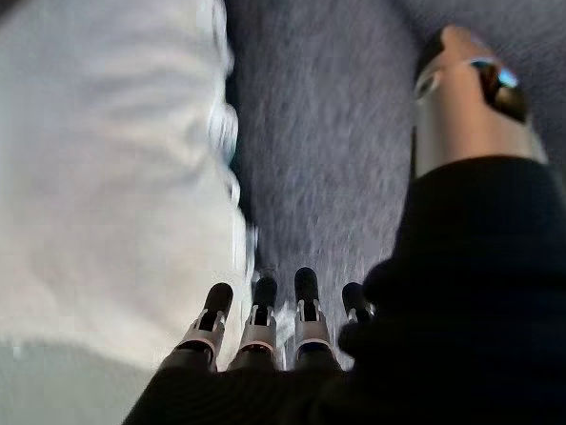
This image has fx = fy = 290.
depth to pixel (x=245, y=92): 0.25 m
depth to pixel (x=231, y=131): 0.21 m
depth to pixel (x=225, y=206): 0.19 m
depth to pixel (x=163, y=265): 0.19 m
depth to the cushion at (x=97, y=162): 0.18 m
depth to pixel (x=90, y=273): 0.20 m
